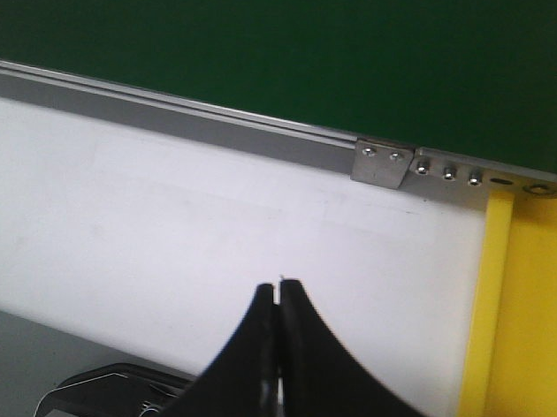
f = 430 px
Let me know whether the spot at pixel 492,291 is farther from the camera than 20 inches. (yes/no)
no

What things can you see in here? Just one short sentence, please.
I can see a dark green surface, a metal rail with a bracket and screws, a white surface, a yellow object, part of a shiny black object and a black gripper.

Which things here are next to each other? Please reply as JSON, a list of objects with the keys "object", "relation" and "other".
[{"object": "metal rail", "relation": "next to", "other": "dark green surface"}, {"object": "yellow object", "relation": "next to", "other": "white surface"}]

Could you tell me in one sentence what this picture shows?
A black gripper reaches in from the bottom over a white surface, with a metal-edged dark green surface across the top and something yellow on the right.

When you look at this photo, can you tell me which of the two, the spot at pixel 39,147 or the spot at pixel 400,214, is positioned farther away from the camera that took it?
the spot at pixel 39,147

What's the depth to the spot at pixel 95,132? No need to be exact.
roughly 14 inches

